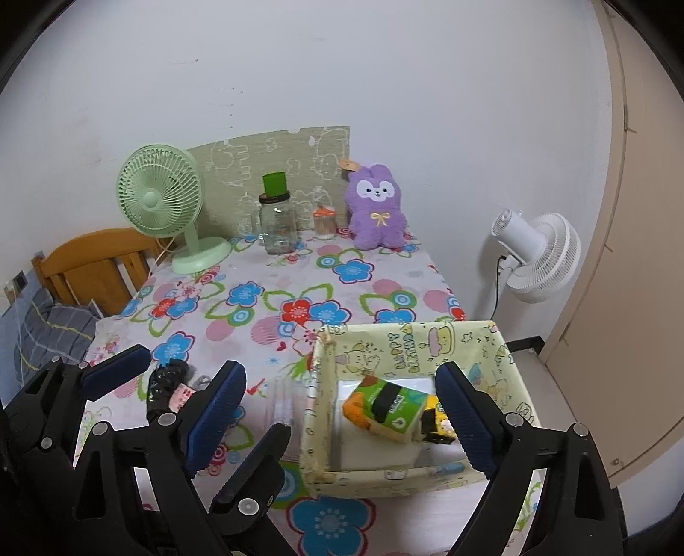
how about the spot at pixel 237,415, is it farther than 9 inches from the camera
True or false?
True
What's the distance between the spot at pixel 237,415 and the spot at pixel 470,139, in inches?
Roughly 32.1 inches
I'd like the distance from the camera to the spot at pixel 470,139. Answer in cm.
Roughly 57.8 centimetres
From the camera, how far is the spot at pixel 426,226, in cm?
Roughly 73.5 centimetres
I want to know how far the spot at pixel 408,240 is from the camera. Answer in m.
Roughly 0.637 metres
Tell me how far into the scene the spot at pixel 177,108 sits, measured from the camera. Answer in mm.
Roughly 469 millimetres
